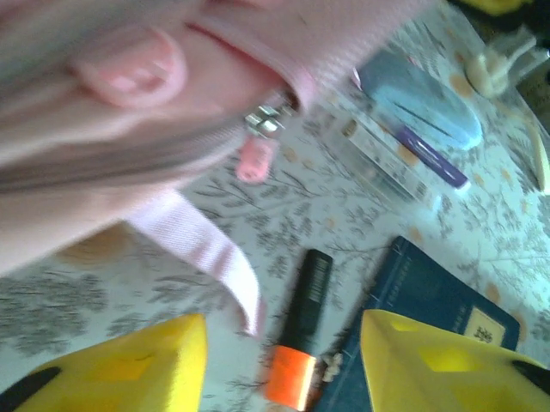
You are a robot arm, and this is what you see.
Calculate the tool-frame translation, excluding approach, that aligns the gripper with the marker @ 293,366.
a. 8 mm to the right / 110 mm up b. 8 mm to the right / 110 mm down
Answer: b
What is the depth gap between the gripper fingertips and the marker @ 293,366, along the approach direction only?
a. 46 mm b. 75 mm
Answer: b
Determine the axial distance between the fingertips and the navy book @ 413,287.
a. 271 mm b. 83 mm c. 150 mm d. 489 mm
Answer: c
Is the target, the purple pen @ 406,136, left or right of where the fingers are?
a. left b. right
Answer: b
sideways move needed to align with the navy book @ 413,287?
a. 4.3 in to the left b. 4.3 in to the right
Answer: b
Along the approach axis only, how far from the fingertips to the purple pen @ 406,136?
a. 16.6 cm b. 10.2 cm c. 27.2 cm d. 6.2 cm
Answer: c
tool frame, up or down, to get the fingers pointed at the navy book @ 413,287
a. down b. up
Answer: a
